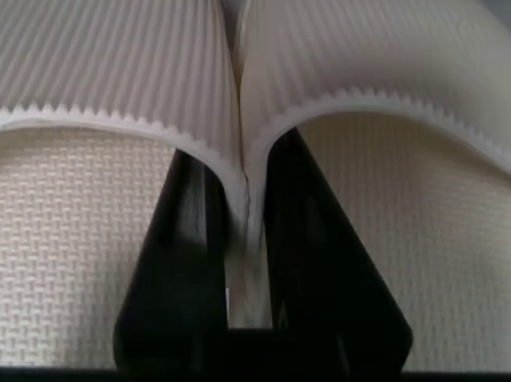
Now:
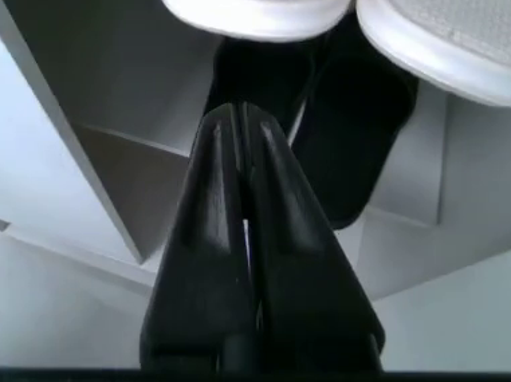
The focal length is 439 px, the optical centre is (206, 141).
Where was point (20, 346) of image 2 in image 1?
out of view
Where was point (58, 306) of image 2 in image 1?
out of view
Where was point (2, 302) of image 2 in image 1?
out of view
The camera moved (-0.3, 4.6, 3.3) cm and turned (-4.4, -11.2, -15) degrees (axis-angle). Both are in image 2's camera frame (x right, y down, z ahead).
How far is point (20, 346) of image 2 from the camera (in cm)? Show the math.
Match in image 1: out of view, so can't triangulate
Estimated depth ≈ 72.6 cm
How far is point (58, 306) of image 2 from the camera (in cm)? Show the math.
Match in image 1: out of view, so can't triangulate
Estimated depth ≈ 74.7 cm
